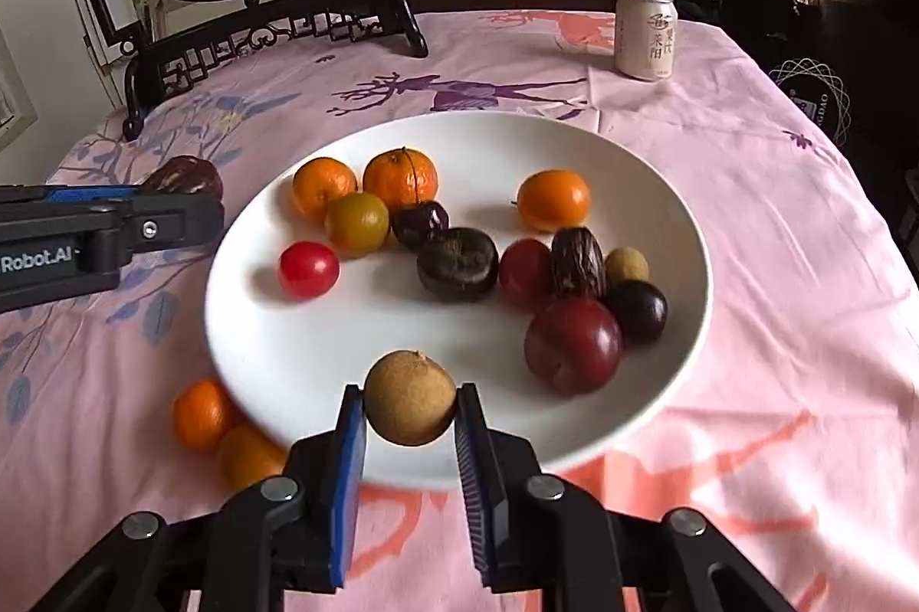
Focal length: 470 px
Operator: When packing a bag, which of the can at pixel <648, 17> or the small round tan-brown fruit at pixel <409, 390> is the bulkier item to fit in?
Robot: The can.
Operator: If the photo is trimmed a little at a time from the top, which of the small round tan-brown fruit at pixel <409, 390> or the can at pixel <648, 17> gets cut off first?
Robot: The can.
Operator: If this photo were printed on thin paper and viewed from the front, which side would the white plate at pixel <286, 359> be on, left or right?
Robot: Left.
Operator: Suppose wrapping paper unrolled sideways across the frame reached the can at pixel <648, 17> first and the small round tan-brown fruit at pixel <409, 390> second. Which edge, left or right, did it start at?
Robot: Right.
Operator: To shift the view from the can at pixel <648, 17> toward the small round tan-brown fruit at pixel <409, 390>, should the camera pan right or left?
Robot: Left.
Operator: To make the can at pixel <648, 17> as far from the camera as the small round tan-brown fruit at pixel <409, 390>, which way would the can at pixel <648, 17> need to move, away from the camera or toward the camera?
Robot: Toward the camera.
